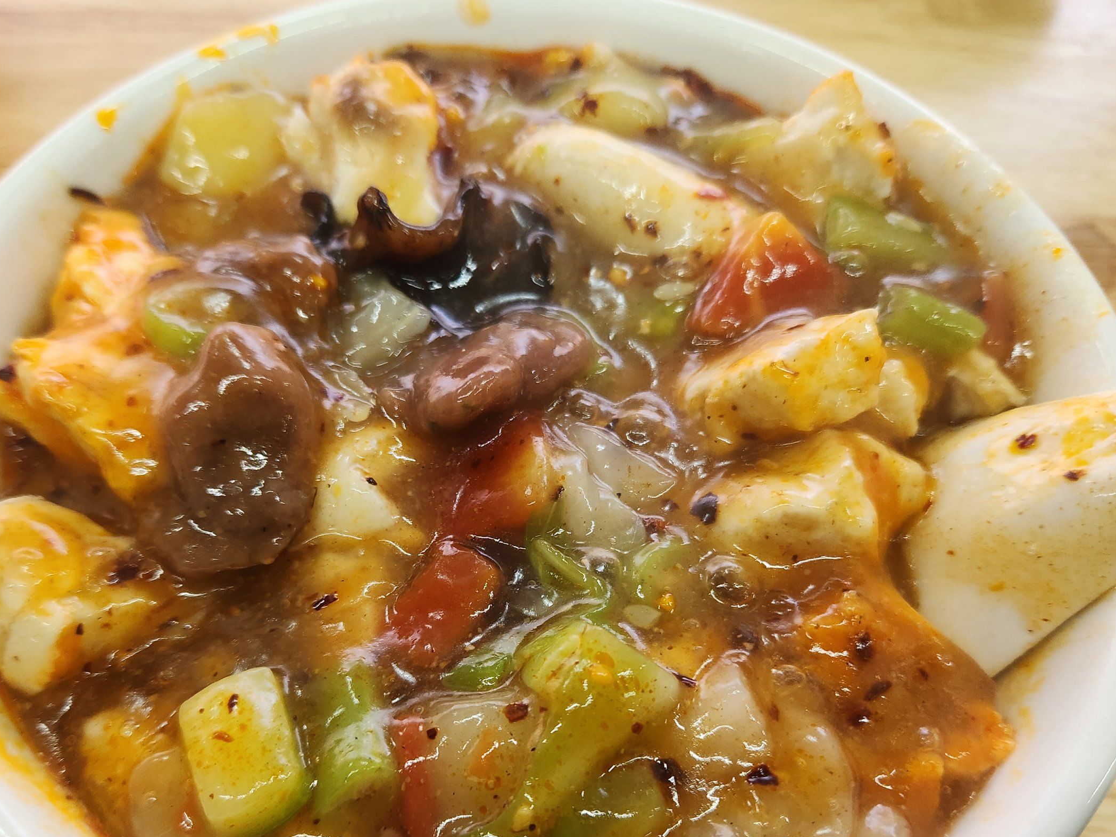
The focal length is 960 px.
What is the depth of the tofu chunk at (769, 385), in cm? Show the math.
Edges: (677, 398), (886, 359)
Actual size: about 3.5 cm
Apparent size = sqrt((886 - 677)^2 + (398 - 359)^2) = 213 px
Depth = focal length * actual size / apparent size = 960 * 3.5 / 213 = 15.8 cm
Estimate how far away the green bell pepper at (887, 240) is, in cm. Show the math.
Edges: (824, 224), (948, 261)
Actual size: about 2.4 cm
Apparent size = sqrt((948 - 824)^2 + (261 - 224)^2) = 129 px
Depth = focal length * actual size / apparent size = 960 * 2.4 / 129 = 17.9 cm
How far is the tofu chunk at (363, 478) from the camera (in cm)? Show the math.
Edges: (377, 419), (377, 539)
Actual size: about 1.9 cm
Apparent size = 539 - 419 = 120 px
Depth = focal length * actual size / apparent size = 960 * 1.9 / 120 = 15.2 cm
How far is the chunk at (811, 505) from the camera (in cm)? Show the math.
Edges: (690, 504), (930, 489)
Actual size: about 3.8 cm
Apparent size = sqrt((930 - 690)^2 + (504 - 489)^2) = 240 px
Depth = focal length * actual size / apparent size = 960 * 3.8 / 240 = 15.2 cm
